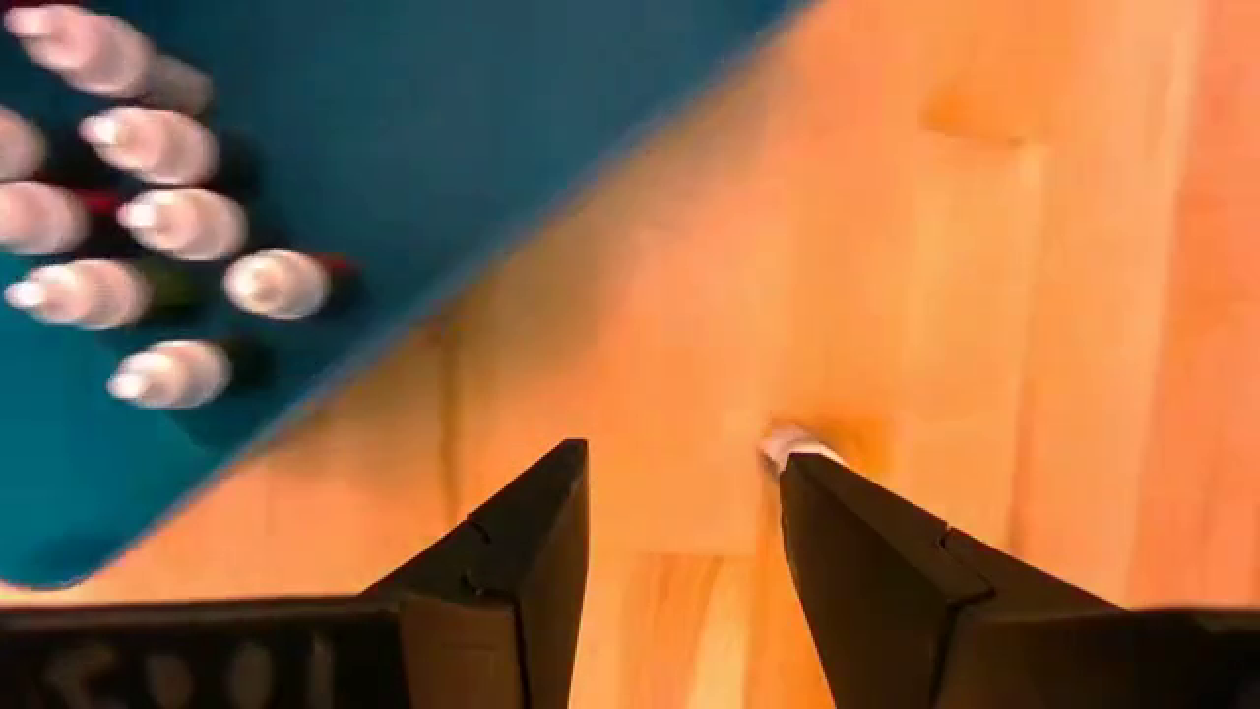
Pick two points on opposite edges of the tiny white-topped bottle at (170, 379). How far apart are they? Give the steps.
Real size: about 1.7 cm
Endpoints: (170, 341), (170, 408)
Apparent size = 408 - 341 = 67 px
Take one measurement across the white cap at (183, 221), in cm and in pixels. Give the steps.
Real size: about 1.7 cm
Endpoints: (183, 190), (183, 257)
Apparent size = 257 - 190 = 67 px
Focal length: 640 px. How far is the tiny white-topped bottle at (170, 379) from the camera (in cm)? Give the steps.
Depth = focal length * real size / apparent size = 640 * 1.7 / 67 = 16.2 cm
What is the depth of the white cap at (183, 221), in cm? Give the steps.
Depth = focal length * real size / apparent size = 640 * 1.7 / 67 = 16.2 cm
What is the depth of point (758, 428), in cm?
20.8
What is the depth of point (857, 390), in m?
0.21
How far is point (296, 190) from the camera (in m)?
0.19
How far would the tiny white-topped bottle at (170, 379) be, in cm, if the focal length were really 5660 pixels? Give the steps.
Depth = focal length * real size / apparent size = 5660 * 1.7 / 67 = 143.6 cm
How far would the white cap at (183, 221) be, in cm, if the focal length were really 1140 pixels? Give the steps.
Depth = focal length * real size / apparent size = 1140 * 1.7 / 67 = 28.9 cm
